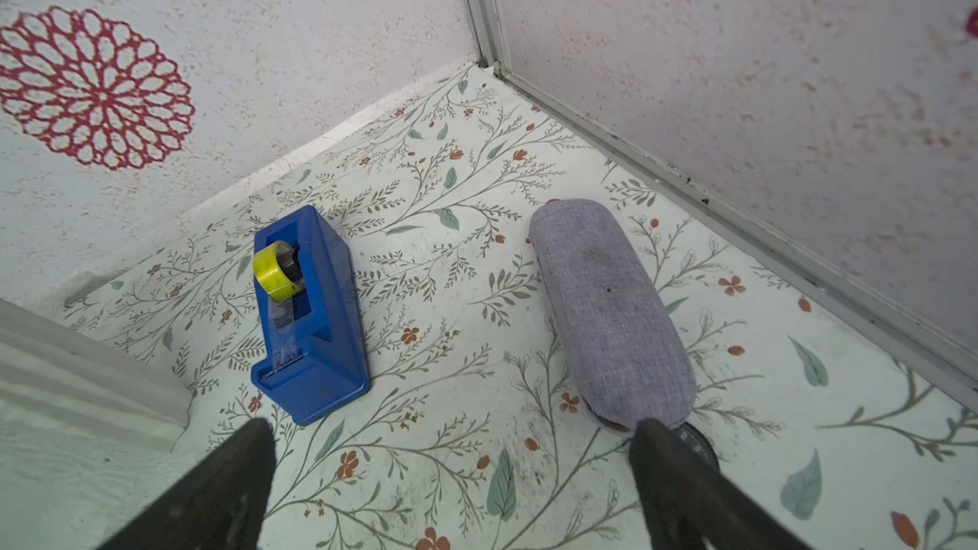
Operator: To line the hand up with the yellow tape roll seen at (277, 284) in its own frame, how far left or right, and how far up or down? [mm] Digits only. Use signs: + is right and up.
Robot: [-137, -71]
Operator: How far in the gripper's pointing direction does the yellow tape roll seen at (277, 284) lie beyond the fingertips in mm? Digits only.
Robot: 170
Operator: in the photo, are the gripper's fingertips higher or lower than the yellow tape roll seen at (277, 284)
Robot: lower
